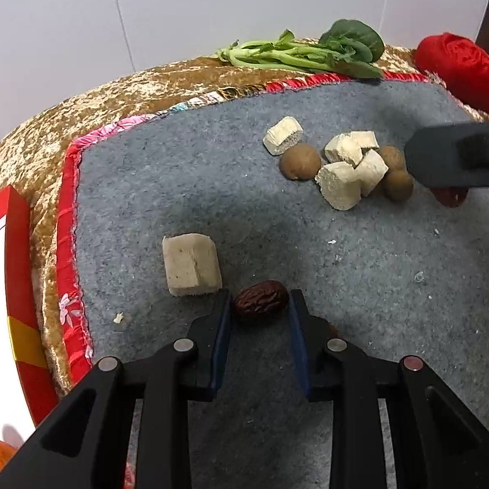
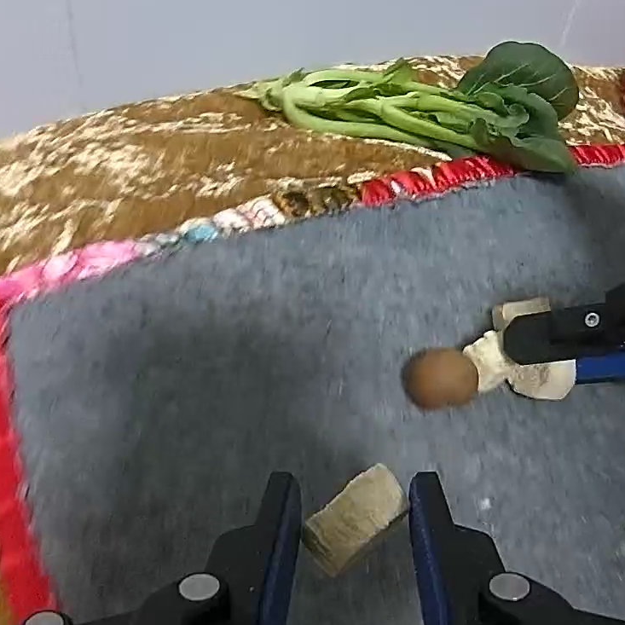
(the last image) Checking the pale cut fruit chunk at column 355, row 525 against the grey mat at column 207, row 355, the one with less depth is the pale cut fruit chunk.
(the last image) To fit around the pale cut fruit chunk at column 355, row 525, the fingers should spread 0.5 inches.
